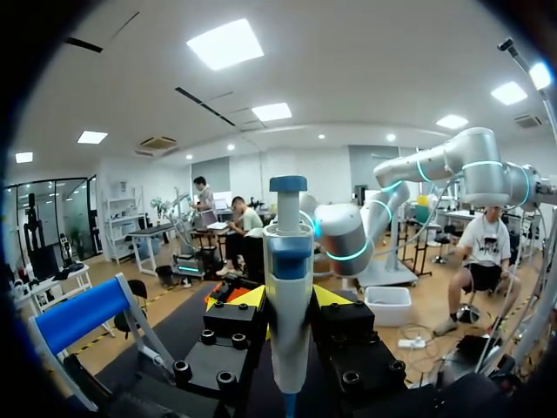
The point at (163, 150) farther than the point at (294, 80) by? A rough figure will do.
1.8 metres.

Is the point at (345, 165) nearer the camera than the point at (392, 234) is?
No.

Give me the depth of the point at (151, 179). A rough figure will do.
4.2 metres.

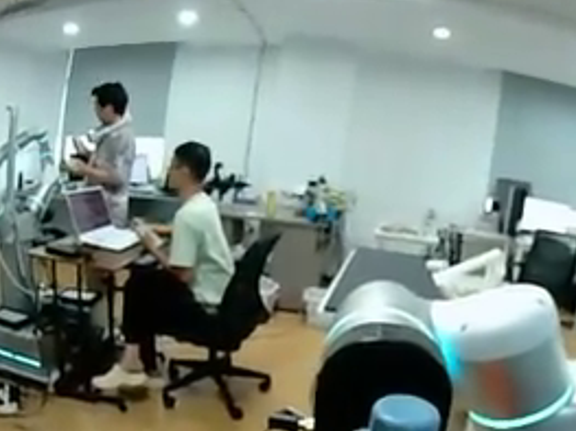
The point at (561, 274) farther than the point at (384, 254) by? A rough figure will do.
0.8 metres.

Is the point at (513, 149) nearer the camera than the point at (75, 73) is?
Yes.

Give me the depth of the point at (233, 298). A rough figure will do.
2.0 metres.

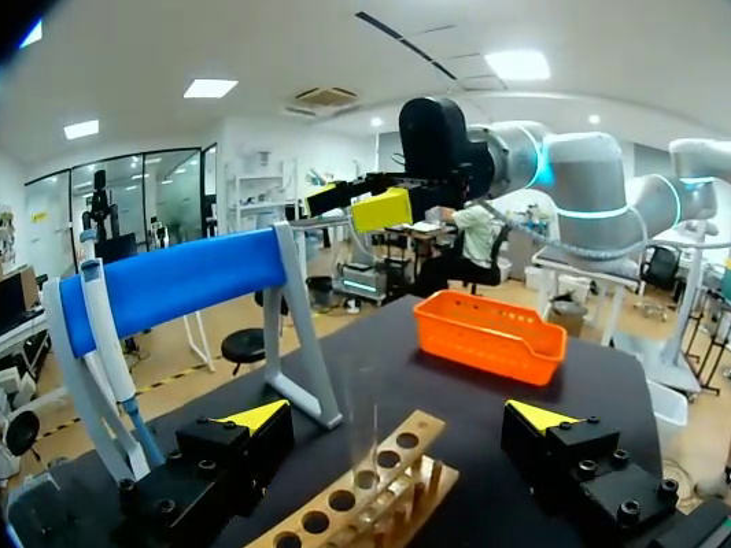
The point at (556, 378) farther than the point at (162, 258) by? A rough figure will do.
0.2 metres.

Is the point at (253, 436) nearer the camera than the point at (578, 262) is?
Yes.

Give me the depth of the point at (391, 137). A rough figure will do.
5.8 metres.

